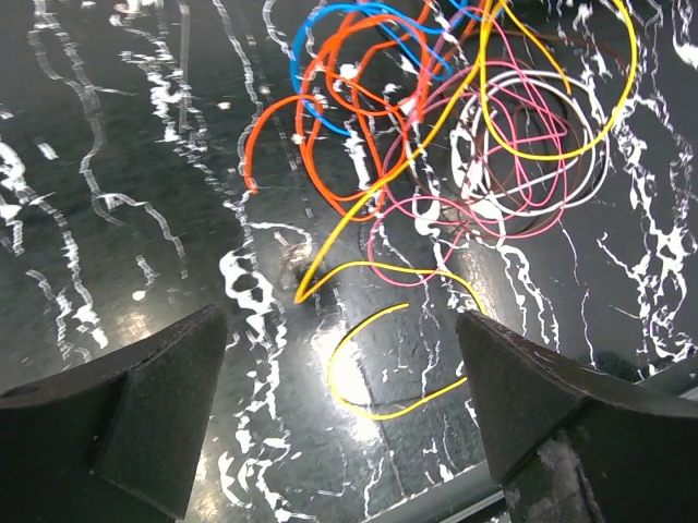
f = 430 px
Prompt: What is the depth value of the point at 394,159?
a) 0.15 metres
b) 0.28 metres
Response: b) 0.28 metres

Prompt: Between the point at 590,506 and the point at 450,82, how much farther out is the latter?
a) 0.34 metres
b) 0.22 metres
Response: b) 0.22 metres

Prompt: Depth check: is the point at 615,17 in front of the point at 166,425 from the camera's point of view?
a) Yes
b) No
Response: b) No

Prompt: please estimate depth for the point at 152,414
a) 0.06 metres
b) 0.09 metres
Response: b) 0.09 metres

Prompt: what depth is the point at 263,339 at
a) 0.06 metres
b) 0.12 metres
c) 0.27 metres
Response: c) 0.27 metres

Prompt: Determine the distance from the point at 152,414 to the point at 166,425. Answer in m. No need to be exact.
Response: 0.01 metres

